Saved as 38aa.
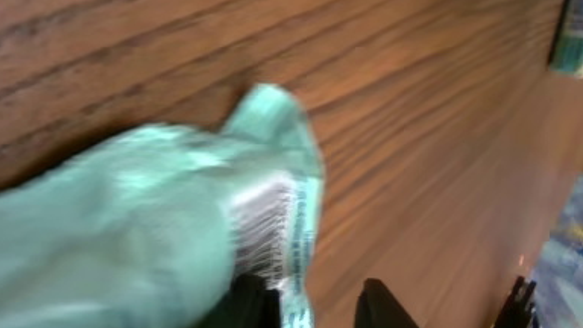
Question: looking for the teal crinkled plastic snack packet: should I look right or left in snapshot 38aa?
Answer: Left.

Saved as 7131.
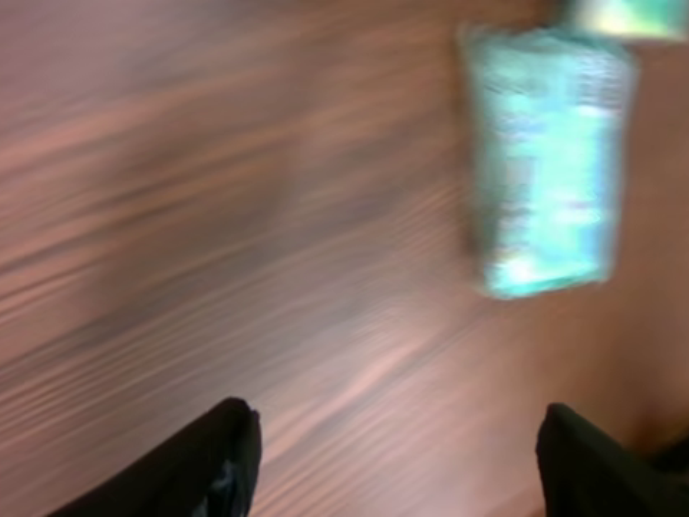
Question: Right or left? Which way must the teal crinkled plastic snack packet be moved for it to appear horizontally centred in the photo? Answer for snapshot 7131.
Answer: Left.

